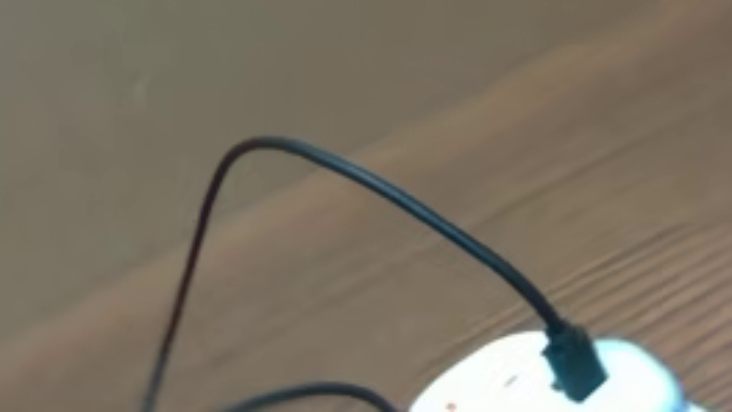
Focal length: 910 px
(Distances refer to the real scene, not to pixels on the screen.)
Please estimate how far the spot at column 680, row 341 lies from the spot at column 285, row 73. Answer: 13.6 inches.
Need depth of the spot at column 76, row 354 from the camera. Answer: 22.0 inches.
For the spot at column 680, row 341 and the spot at column 285, row 73, which is farther from the camera? Answer: The spot at column 285, row 73.
Which of the spot at column 40, row 393 and the spot at column 588, row 257 is at the greater distance from the camera? Answer: The spot at column 40, row 393.
